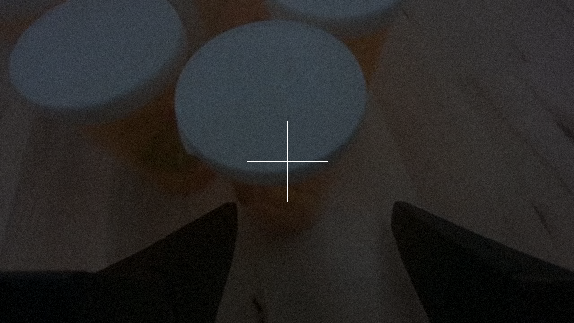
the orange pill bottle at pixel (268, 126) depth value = 6.4 cm.
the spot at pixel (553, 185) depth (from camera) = 12.4 cm.
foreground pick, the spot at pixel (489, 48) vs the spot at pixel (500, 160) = The spot at pixel (500, 160).
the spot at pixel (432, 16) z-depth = 17.3 cm.
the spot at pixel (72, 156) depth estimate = 13.9 cm.
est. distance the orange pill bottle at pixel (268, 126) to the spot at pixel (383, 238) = 7.8 cm.
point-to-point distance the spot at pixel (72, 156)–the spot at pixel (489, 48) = 22.6 cm.
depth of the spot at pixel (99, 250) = 11.9 cm.
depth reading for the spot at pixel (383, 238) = 11.7 cm.
